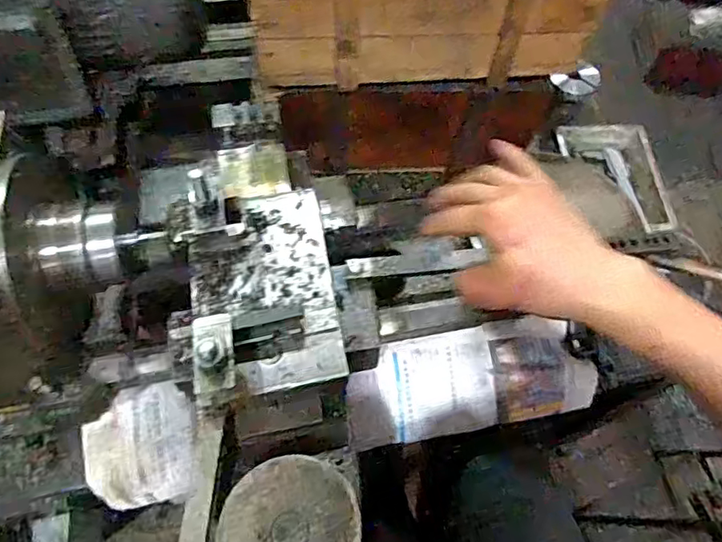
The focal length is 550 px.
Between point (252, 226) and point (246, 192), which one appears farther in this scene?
point (246, 192)

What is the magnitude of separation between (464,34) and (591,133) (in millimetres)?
315

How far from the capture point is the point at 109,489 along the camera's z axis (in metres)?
0.60

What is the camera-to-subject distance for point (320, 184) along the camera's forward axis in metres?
0.57

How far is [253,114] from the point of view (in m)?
0.58

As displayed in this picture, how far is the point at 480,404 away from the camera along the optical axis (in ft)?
2.03

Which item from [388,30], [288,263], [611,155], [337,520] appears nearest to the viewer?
[337,520]

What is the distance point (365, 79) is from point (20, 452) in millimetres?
535

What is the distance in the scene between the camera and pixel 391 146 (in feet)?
2.31

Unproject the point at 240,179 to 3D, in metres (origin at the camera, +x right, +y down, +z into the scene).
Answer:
(-0.122, -0.094, 0.566)

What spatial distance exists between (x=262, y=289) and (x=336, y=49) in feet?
0.87

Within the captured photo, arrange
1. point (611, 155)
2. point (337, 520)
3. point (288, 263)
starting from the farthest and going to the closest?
point (611, 155), point (288, 263), point (337, 520)

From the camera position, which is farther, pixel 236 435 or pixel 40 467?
pixel 40 467

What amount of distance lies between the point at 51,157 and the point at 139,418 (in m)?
0.31

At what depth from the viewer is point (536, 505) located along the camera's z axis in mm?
586

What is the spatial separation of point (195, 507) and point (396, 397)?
0.833 ft

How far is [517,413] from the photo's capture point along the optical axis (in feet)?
2.06

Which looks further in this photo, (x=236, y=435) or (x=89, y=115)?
(x=89, y=115)

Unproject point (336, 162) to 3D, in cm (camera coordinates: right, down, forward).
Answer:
(-3.0, -14.2, 71.3)

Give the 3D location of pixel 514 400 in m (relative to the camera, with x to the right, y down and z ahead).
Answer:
(0.173, 0.144, 0.626)

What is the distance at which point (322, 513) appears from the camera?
41.5 centimetres

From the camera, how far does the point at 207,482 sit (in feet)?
1.36

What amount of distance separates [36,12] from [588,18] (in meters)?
0.56
